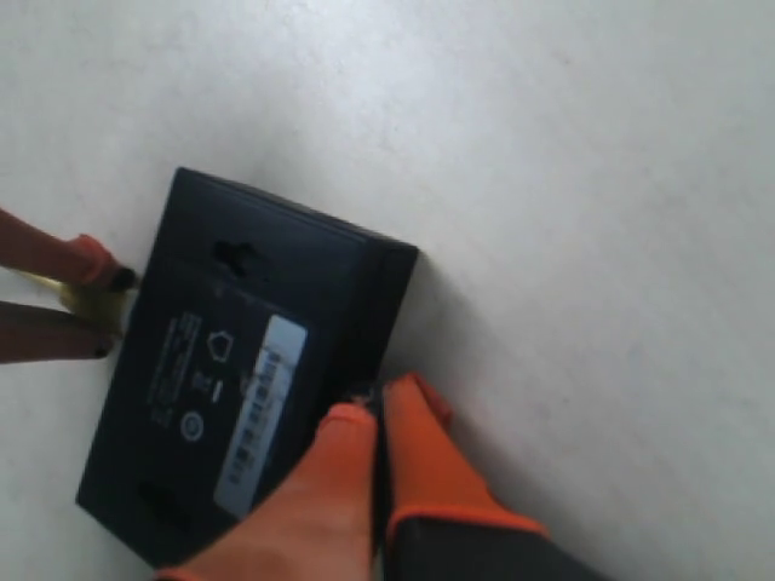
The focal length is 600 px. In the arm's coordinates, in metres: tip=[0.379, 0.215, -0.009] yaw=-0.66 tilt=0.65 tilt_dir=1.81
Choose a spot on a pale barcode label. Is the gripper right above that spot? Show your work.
Pale barcode label: pixel (268, 390)
Going straight down, the gripper lands at: (409, 416)
Gap right in the image ≈ -0.015 m
Gap up in the image ≈ 0.009 m
Image right, in the arm's axes = (cos(yaw), sin(yaw)) = (cos(-0.66), sin(-0.66)) = (0.790, -0.613)
Image up, in the arm's axes = (-sin(yaw), cos(yaw)) = (0.613, 0.790)
Move = gap right * image right + gap up * image up = -0.015 * (0.790, -0.613) + 0.009 * (0.613, 0.790) = (-0.006, 0.016) m
Goal = tip + move = (0.379, 0.215) + (-0.006, 0.016) = (0.373, 0.231) m
Length of the move = sqrt((-0.006)^2 + 0.016^2) = 0.017 m
Lined up (within 0.02 m)? 0.017 < 0.02, so yes
